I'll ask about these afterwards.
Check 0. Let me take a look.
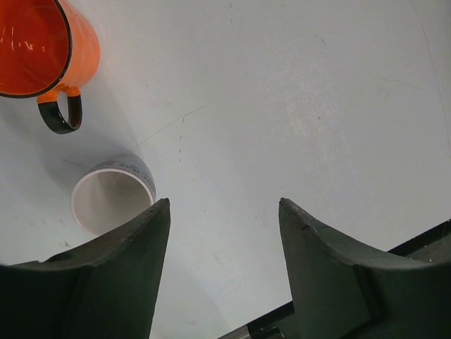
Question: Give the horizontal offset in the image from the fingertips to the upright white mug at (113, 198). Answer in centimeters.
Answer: 12.1 cm to the left

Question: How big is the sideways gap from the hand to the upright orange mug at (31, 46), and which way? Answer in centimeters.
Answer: 18.6 cm to the left

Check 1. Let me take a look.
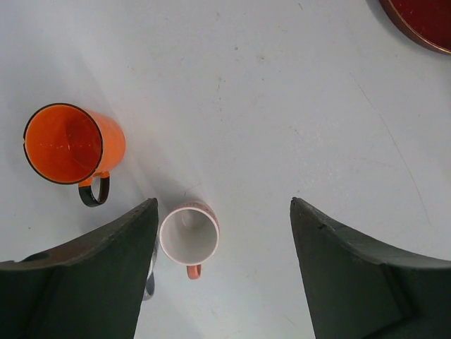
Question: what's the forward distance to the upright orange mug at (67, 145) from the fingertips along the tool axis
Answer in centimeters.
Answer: 18.2 cm

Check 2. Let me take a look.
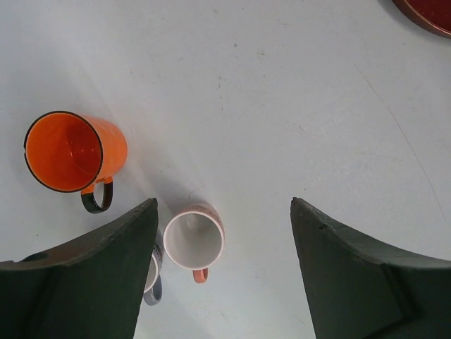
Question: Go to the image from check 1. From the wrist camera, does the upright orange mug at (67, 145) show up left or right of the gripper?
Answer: Left

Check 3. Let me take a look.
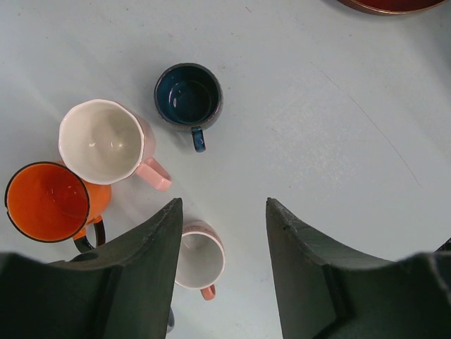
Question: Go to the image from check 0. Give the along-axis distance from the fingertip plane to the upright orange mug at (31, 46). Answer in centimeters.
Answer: 17.9 cm

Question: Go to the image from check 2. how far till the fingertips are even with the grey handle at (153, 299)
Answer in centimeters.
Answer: 1.2 cm

